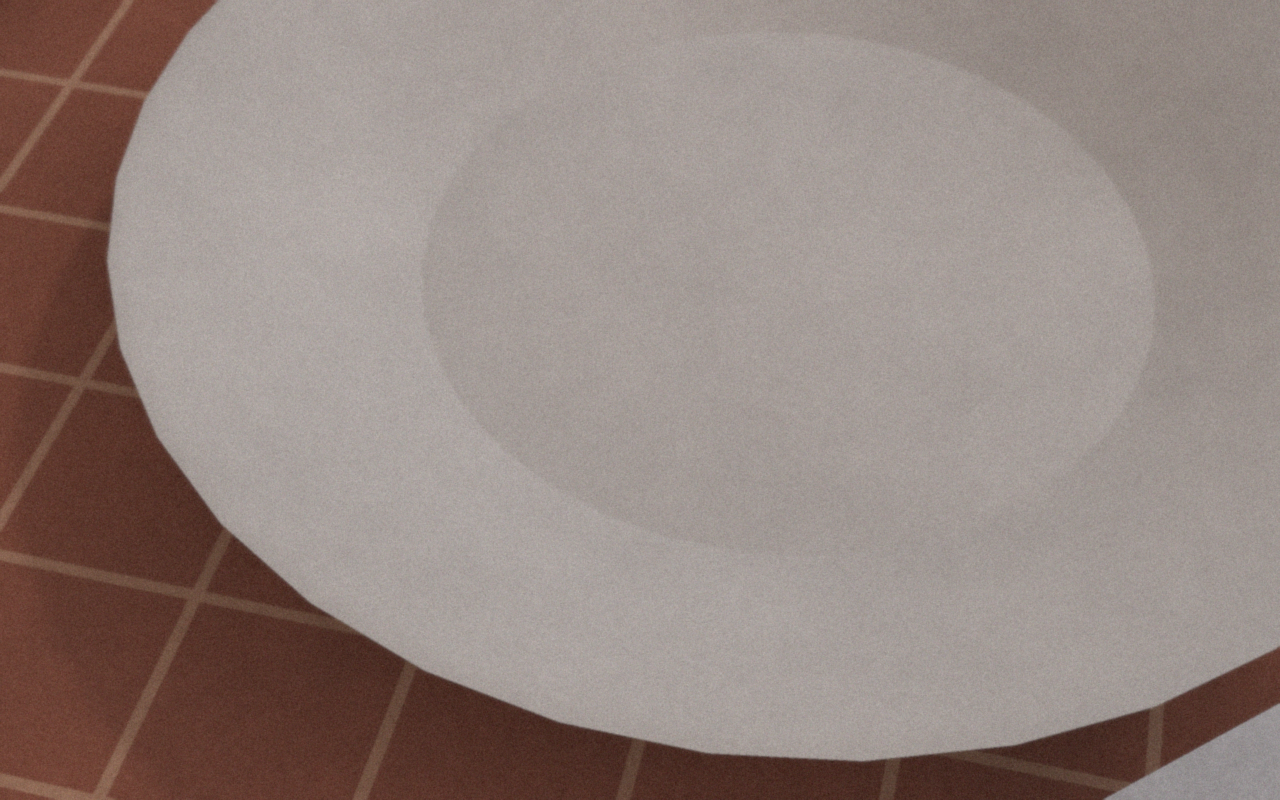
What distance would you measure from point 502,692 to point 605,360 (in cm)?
7.4

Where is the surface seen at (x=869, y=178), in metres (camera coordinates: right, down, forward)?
(0.038, -0.036, 0.297)

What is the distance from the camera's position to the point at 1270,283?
27.1cm

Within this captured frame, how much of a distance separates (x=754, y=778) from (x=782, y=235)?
0.310 feet

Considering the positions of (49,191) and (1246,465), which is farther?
(49,191)

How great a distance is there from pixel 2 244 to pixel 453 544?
107mm

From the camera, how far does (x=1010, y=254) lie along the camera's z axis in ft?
0.935

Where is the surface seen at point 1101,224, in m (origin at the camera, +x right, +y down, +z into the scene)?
(0.074, -0.028, 0.289)

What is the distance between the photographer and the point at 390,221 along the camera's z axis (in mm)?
288

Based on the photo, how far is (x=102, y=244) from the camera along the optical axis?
294 millimetres

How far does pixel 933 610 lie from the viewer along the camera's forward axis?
9.23 inches

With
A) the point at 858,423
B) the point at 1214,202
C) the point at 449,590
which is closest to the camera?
the point at 449,590

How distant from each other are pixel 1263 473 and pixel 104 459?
16.3cm

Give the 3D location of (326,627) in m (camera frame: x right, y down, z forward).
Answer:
(-0.042, 0.031, 0.245)

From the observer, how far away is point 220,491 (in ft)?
0.754

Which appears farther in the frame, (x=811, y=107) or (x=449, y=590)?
(x=811, y=107)

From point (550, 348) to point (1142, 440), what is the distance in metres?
0.087

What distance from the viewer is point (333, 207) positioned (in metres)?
0.285

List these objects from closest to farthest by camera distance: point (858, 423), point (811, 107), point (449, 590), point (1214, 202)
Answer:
point (449, 590) < point (858, 423) < point (1214, 202) < point (811, 107)

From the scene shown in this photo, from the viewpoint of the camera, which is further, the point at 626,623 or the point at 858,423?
the point at 858,423

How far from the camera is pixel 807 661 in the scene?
8.79 inches

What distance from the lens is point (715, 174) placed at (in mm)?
298

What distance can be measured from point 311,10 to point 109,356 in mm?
68
